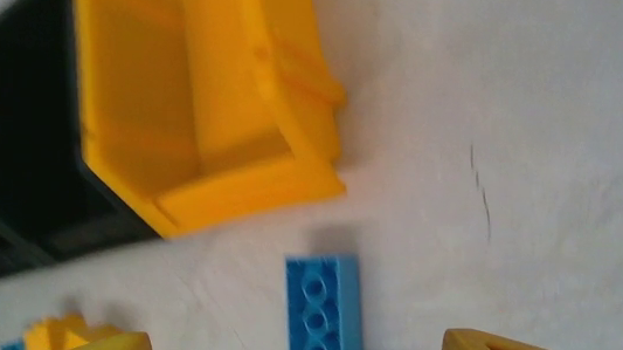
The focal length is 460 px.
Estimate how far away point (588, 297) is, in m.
0.183
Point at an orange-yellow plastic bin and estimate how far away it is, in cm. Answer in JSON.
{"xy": [212, 96], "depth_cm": 30.1}
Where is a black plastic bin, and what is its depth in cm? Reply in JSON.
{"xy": [40, 193], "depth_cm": 32.8}
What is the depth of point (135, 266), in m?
0.336
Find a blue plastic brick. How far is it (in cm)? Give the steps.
Position in the image: (325, 340)
Edge pixels: (289, 325), (360, 323)
Span in pixels = √((360 − 289)² + (325 − 323)²) = 71 px
True span ≈ 3.6 cm
Distance from the camera = focal length × true span / span in pixels = 460 × 3.6 / 71 = 23.3 cm
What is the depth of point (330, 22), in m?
0.260
